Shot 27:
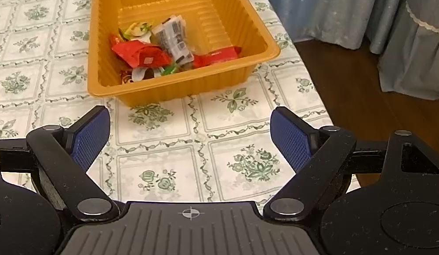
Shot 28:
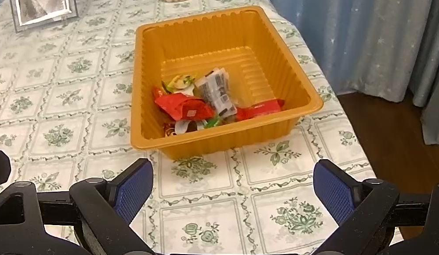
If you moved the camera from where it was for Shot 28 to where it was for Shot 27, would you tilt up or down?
Down.
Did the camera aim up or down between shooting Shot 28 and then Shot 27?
Down.
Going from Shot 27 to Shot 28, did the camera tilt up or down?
Up.
